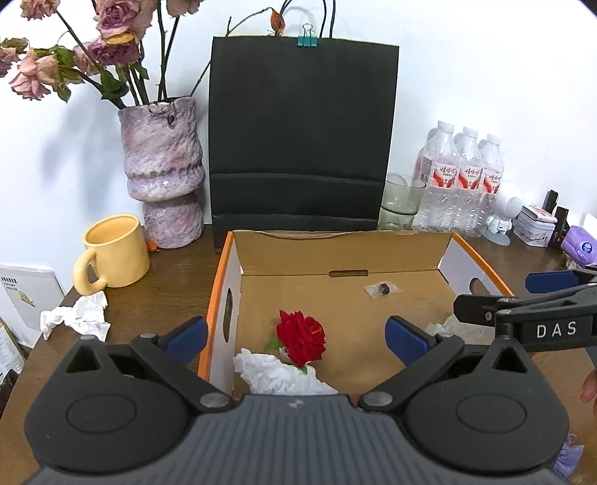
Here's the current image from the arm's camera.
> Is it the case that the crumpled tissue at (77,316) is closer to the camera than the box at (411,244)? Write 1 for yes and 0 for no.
1
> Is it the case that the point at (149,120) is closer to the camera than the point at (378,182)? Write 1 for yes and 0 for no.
1
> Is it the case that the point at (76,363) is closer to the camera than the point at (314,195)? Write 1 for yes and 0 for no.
1
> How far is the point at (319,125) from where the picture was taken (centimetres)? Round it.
Maybe 35 cm.
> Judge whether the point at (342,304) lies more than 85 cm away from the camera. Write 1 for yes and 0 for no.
0
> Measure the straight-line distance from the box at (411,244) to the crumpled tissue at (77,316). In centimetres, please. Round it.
The distance is about 47 cm.
